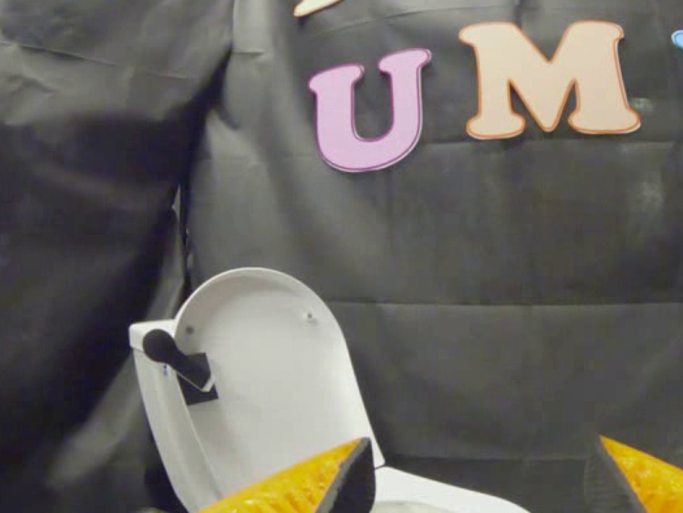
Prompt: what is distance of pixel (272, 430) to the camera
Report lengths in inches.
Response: 24.4in

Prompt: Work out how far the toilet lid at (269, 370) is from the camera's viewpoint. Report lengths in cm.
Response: 64.7cm

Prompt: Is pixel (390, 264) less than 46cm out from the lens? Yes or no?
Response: No

